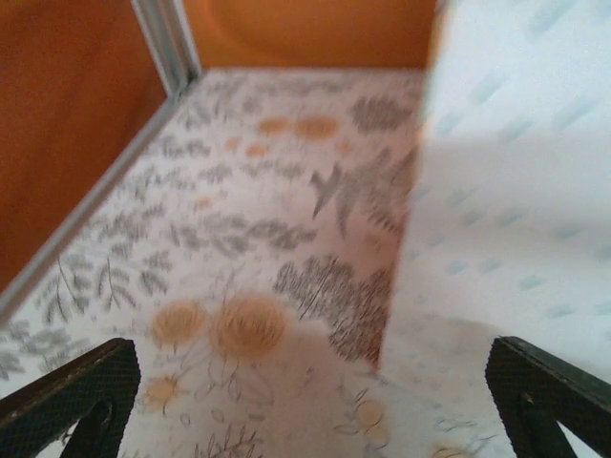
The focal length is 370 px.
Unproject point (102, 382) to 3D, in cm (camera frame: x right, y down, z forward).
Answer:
(-4.4, 3.4, 8.1)

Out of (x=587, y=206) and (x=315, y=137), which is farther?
(x=315, y=137)

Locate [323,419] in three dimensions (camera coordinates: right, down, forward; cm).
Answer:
(0.8, 8.7, 16.9)

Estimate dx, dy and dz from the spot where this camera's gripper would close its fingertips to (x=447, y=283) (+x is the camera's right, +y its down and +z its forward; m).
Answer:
(0.040, -0.016, 0.015)

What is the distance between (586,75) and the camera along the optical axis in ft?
0.203

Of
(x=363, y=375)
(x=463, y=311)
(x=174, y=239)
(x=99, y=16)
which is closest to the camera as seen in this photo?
(x=463, y=311)

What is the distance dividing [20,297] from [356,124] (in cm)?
28.0

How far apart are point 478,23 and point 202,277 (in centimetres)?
20.2

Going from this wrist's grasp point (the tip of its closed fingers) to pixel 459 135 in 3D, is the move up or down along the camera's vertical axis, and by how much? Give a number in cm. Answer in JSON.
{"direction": "up", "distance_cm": 5.3}

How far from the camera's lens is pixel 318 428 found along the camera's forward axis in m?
0.167

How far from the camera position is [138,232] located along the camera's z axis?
0.263m

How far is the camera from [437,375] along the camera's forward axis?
152 millimetres

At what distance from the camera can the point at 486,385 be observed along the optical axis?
0.452ft

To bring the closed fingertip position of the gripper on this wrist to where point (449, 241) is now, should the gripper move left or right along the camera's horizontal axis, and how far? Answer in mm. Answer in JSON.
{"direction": "right", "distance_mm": 36}

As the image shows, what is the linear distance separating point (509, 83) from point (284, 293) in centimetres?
17.0

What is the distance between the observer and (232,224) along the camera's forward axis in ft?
0.851

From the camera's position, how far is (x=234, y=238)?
250 mm

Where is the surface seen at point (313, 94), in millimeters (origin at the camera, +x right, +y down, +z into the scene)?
(8, -133, 371)

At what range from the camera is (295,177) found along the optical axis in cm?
28.7

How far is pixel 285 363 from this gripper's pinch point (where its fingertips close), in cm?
10.0

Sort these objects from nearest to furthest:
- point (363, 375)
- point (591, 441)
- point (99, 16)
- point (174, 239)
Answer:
1. point (591, 441)
2. point (363, 375)
3. point (174, 239)
4. point (99, 16)

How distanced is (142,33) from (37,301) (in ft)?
1.103

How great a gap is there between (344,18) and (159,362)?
38.7cm

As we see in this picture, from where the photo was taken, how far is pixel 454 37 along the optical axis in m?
0.067

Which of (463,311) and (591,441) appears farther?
(463,311)

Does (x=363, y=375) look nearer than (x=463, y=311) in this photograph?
No

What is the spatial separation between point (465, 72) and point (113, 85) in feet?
1.349
